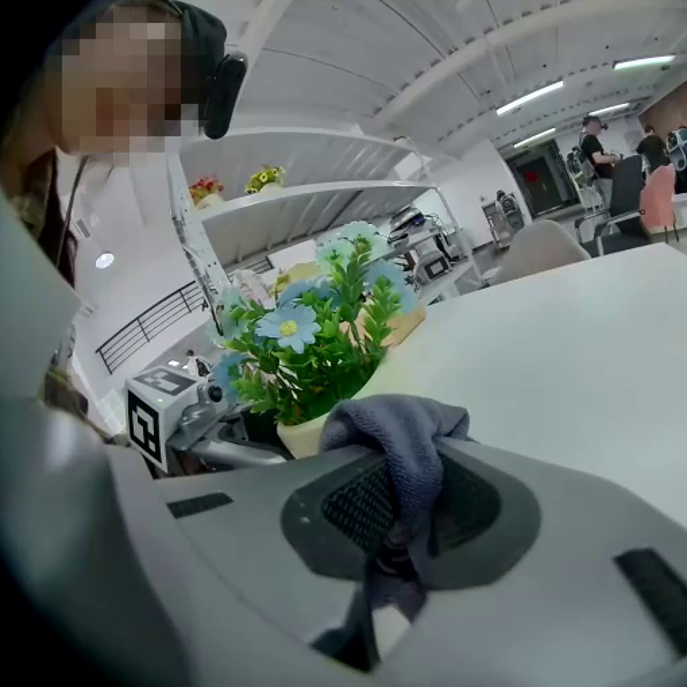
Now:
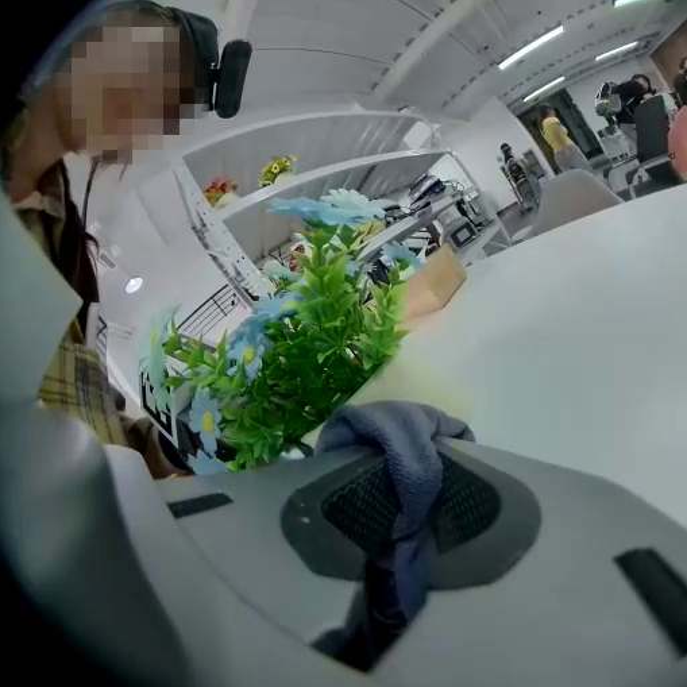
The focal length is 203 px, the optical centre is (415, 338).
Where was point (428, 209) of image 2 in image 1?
[405, 241]
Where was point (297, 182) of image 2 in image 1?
[283, 195]
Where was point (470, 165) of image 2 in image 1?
[452, 202]
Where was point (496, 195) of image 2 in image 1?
[473, 232]
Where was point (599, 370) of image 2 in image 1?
[508, 433]
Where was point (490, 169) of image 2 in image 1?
[471, 208]
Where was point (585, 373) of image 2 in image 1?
[495, 434]
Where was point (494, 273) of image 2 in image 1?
[448, 318]
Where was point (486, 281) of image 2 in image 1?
[439, 325]
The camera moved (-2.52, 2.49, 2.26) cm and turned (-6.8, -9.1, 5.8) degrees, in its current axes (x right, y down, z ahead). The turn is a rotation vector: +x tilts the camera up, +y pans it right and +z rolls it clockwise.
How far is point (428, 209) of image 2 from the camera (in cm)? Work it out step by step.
In image 1: (405, 241)
Lens distortion: too large to triangulate
Estimated depth ≈ 104.8 cm
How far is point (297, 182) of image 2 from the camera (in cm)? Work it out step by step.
In image 1: (283, 195)
Lens distortion: too large to triangulate
Estimated depth ≈ 65.6 cm
